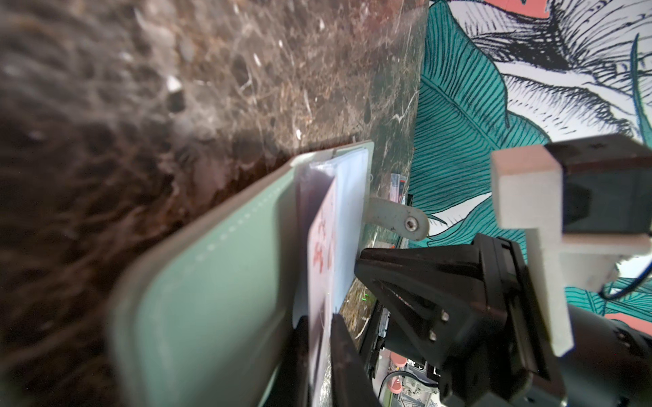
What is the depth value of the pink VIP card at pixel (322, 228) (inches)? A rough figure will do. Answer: About 4 in
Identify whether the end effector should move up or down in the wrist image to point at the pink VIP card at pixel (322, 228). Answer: Up
